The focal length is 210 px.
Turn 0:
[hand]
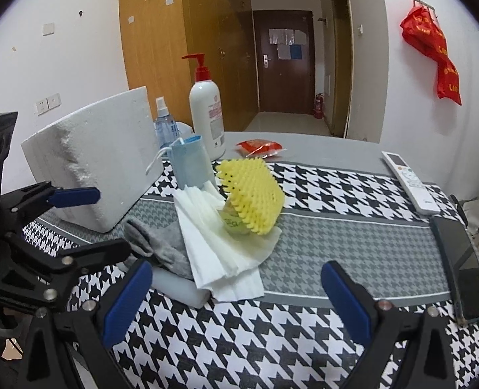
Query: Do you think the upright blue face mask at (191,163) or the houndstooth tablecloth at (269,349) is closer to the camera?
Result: The houndstooth tablecloth
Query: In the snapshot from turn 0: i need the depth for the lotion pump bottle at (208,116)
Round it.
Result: 0.32 meters
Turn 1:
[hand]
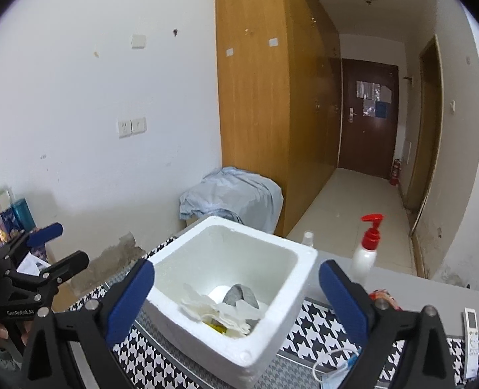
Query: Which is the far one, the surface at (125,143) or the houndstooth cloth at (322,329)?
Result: The surface at (125,143)
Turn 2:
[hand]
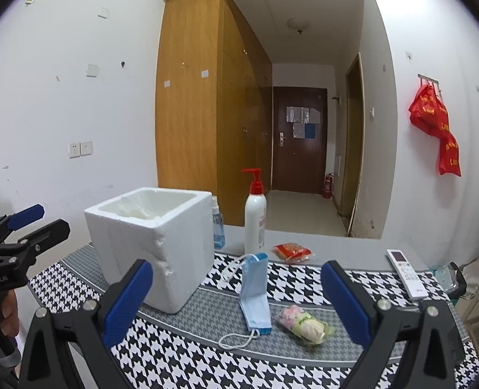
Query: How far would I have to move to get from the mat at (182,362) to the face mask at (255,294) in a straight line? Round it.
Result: 0.17 meters
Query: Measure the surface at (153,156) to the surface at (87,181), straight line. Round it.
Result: 0.69 meters
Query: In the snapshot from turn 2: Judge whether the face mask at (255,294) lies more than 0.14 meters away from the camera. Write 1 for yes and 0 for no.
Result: 1
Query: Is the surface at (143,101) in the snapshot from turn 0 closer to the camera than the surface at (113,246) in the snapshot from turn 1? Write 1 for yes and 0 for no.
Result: 1
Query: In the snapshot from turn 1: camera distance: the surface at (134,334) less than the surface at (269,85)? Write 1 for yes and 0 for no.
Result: 1
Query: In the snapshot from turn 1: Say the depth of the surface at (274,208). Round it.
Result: 1.40 meters
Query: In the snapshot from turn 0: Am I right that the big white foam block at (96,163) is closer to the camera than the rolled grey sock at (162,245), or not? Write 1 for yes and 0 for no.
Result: 0
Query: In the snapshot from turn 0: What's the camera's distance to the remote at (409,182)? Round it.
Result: 0.24 meters
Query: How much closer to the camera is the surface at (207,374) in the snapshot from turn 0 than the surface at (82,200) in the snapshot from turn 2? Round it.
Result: 0.90 meters
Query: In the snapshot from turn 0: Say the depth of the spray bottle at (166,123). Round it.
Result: 0.38 meters
